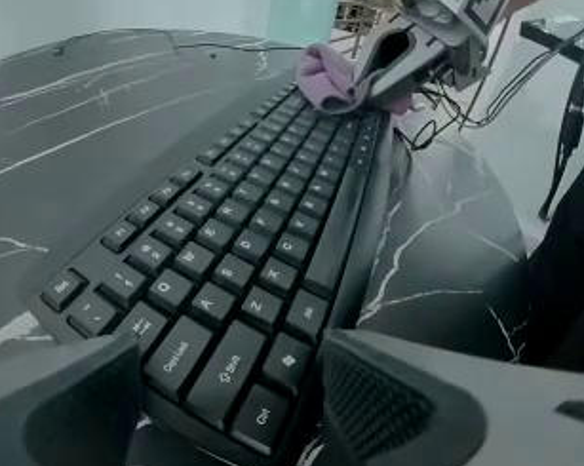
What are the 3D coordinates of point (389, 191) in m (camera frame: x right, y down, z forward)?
(0.084, -0.035, 0.246)

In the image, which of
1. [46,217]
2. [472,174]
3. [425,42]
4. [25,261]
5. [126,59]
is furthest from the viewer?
[126,59]

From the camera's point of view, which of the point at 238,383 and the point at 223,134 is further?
the point at 223,134

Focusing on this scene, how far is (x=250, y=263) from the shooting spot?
0.450ft

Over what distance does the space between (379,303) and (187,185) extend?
13.2 cm

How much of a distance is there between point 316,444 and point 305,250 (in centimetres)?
9.0

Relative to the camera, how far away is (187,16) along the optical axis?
0.628 meters

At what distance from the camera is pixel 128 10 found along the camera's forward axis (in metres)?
0.473

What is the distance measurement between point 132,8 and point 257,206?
2.248 ft

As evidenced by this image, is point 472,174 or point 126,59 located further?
point 126,59

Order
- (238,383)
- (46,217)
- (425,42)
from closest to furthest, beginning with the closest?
(238,383)
(46,217)
(425,42)

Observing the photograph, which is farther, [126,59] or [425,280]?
[126,59]

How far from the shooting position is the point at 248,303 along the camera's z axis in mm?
121

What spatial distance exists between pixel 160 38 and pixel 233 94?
1.059 feet

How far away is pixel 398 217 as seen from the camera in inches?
8.81

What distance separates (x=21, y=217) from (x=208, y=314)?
14.8 cm

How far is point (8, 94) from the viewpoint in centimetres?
22.7

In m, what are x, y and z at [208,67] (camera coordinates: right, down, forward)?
(-0.120, -0.250, 0.375)

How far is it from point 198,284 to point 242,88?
11.87 inches

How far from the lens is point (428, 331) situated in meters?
0.162

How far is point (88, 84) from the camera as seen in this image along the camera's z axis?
275mm

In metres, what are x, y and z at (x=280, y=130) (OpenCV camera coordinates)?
(-0.008, -0.086, 0.231)

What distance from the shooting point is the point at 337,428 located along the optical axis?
88 millimetres
